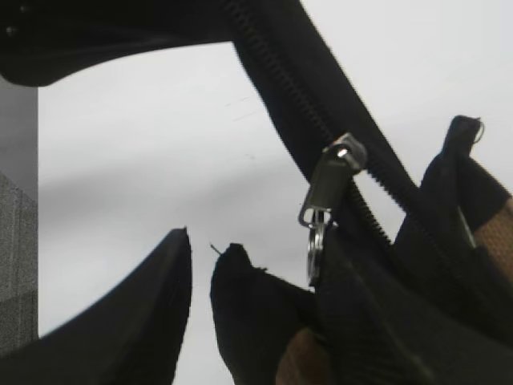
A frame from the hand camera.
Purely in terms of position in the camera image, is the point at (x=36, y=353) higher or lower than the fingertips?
In the camera image, the point at (x=36, y=353) appears lower than the fingertips.
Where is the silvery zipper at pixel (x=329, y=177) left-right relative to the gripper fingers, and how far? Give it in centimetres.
Approximately 1.8 centimetres to the right.
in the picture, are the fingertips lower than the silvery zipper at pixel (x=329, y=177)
Yes.
